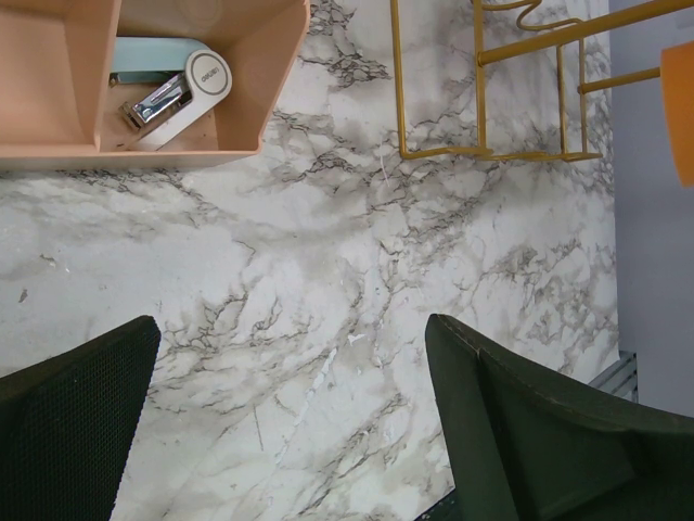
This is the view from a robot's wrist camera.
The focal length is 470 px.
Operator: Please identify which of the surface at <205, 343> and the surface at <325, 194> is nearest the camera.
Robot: the surface at <205, 343>
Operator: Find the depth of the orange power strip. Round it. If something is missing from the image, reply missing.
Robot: missing
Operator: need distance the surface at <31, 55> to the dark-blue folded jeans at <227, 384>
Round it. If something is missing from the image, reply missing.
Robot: missing
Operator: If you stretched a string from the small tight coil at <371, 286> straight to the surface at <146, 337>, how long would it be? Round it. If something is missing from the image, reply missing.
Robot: missing
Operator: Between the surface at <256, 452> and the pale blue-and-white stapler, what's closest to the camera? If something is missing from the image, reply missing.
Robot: the pale blue-and-white stapler
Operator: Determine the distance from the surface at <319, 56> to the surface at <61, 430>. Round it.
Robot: 0.30 meters
